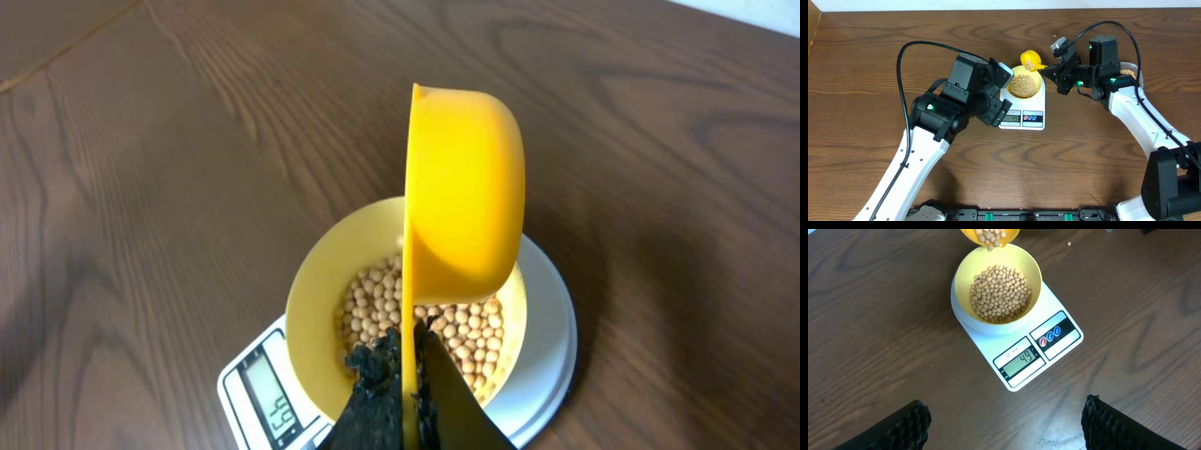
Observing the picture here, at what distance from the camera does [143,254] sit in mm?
381

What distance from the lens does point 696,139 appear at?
0.921ft

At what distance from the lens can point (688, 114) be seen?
291mm

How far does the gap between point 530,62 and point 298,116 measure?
0.229 m

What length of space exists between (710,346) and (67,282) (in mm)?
522

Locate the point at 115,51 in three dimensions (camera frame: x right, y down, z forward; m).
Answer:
(-0.435, -0.267, 0.623)

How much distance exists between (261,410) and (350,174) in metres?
0.196

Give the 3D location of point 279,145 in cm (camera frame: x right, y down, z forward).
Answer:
(-11.6, -7.7, 40.2)

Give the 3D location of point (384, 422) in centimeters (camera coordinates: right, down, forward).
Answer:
(-0.2, 3.0, 6.1)

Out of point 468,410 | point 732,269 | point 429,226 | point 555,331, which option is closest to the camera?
point 468,410

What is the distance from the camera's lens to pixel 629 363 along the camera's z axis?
226mm

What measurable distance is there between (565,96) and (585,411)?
0.238 metres

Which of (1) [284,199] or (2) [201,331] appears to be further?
(1) [284,199]

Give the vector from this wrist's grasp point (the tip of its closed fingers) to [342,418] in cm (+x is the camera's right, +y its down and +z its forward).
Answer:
(-0.8, -0.5, -3.3)

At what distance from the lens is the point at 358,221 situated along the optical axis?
0.228 m

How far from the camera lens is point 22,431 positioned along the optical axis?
32.1 centimetres

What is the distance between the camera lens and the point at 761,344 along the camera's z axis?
0.213 m

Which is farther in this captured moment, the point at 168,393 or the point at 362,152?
the point at 362,152

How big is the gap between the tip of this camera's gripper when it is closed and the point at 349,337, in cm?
14.0

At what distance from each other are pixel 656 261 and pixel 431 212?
0.215m

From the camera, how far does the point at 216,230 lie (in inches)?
14.52

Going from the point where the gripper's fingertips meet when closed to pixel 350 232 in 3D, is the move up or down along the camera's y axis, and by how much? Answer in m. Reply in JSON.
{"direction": "up", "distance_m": 0.030}

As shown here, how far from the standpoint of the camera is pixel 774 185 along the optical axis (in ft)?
0.822

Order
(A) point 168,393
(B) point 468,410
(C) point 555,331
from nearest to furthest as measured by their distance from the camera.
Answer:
1. (B) point 468,410
2. (C) point 555,331
3. (A) point 168,393

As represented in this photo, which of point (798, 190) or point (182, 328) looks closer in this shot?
point (798, 190)

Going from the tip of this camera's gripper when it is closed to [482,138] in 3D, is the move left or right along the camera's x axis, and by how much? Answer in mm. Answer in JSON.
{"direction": "right", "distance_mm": 22}

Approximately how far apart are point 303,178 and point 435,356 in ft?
1.025
